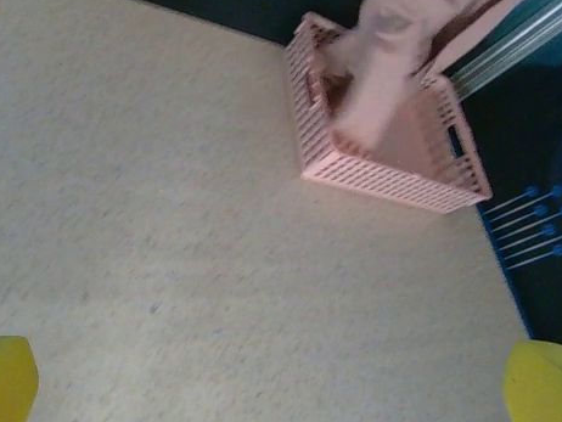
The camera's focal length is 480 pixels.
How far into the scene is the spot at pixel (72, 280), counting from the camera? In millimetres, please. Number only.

419

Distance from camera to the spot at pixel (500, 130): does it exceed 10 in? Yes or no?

yes

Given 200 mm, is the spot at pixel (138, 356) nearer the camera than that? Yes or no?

no

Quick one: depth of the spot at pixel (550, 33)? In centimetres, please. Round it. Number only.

83

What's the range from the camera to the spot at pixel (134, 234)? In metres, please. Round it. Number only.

0.47

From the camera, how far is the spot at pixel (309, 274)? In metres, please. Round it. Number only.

0.59

